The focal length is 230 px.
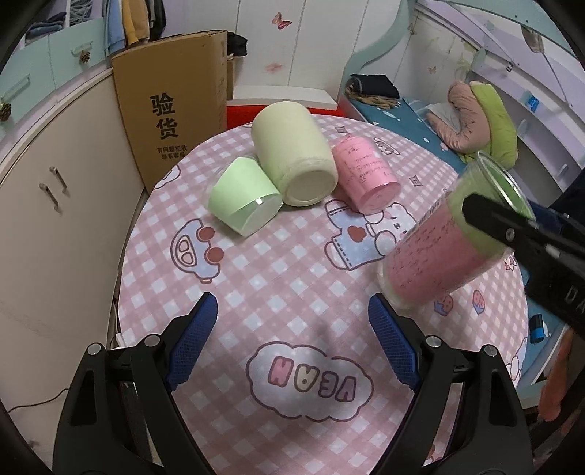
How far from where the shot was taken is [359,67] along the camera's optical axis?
3.995 ft

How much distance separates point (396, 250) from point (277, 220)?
0.385 ft

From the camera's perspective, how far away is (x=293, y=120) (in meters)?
0.208

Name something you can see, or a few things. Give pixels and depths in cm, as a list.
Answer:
- counter [256, 278]: 18.5 cm
- cup [450, 241]: 11.1 cm

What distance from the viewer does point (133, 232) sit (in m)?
0.190

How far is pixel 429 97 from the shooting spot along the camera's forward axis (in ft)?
4.596

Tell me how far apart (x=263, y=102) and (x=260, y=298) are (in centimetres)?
126.4

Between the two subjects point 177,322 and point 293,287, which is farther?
point 293,287

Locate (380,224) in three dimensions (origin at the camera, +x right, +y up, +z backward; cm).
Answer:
(9.9, 1.2, -24.0)

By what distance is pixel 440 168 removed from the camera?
0.351 metres

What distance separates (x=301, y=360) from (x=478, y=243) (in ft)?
0.472

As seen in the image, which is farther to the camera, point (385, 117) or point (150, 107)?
point (385, 117)

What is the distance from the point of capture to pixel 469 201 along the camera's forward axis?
9.7 centimetres

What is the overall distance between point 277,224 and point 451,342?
21.8cm

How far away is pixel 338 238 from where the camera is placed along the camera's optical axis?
0.220m

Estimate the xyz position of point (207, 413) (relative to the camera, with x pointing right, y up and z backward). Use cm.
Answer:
(-6.2, -12.8, -11.4)

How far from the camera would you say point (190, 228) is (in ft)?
0.667

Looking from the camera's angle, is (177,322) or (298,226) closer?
(177,322)
